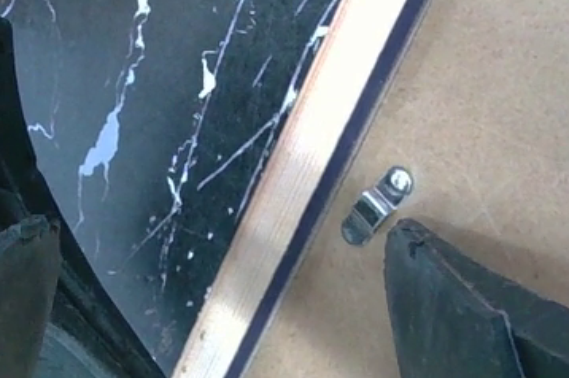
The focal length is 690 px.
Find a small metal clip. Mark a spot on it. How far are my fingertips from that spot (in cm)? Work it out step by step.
Where the fingertips would meet: pixel (215, 234), depth ≈ 14.9 cm
Small metal clip: pixel (379, 200), depth ≈ 15.8 cm
Ahead = object depth − fingertip depth = 15.8 − 14.9 = 0.9 cm
Right of the fingertips ≈ 3.7 cm
Down from the fingertips ≈ -0.7 cm
Total distance = √(ahead² + right² + down²) = √(0.9² + 3.7² + (-0.7)²) = 3.9 cm
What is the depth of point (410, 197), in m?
0.153
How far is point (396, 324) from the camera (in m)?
0.138
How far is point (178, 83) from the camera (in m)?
0.213
